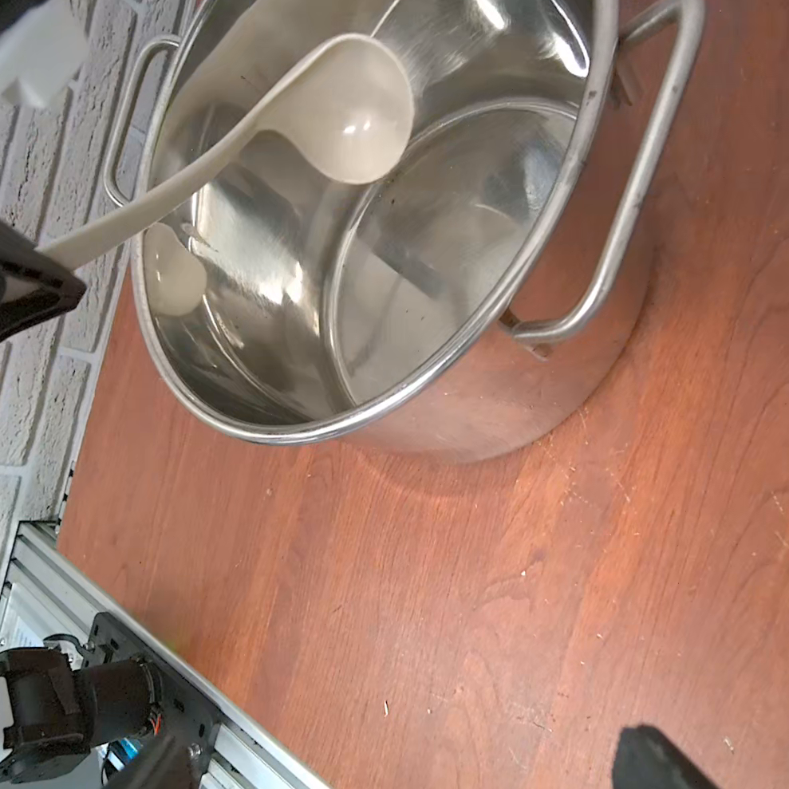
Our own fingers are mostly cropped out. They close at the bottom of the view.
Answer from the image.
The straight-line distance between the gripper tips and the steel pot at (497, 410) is 18.9 centimeters.
